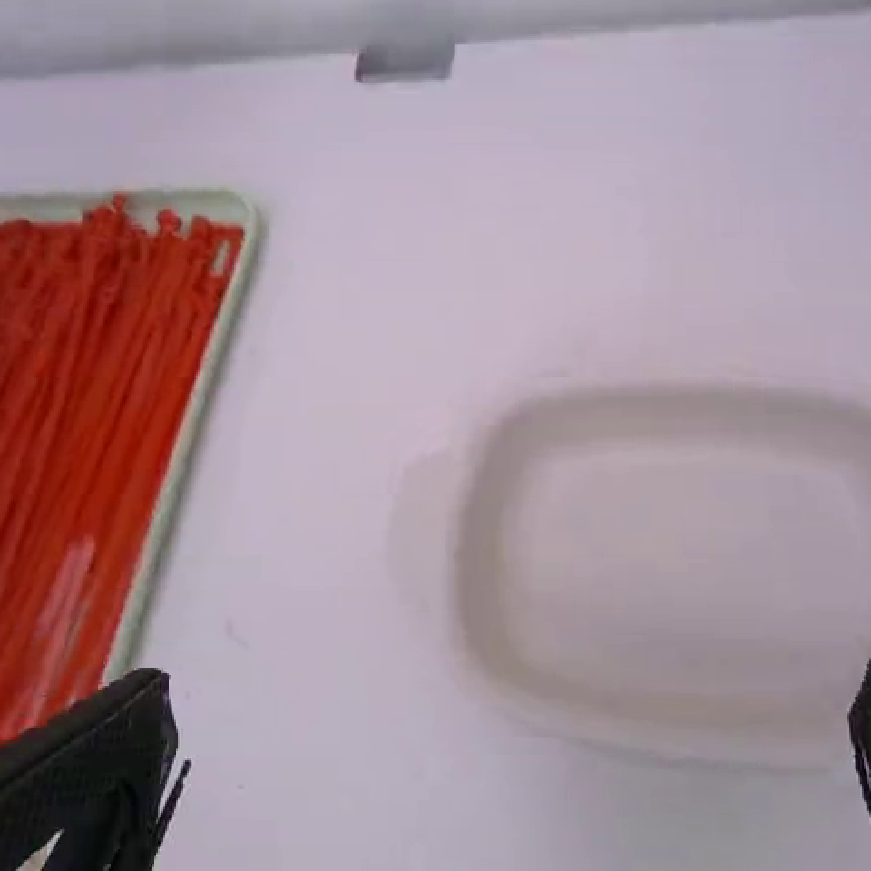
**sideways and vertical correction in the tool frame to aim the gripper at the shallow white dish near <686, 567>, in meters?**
Right: 0.072 m; down: 0.106 m.

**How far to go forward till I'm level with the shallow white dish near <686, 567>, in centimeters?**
17.8 cm.

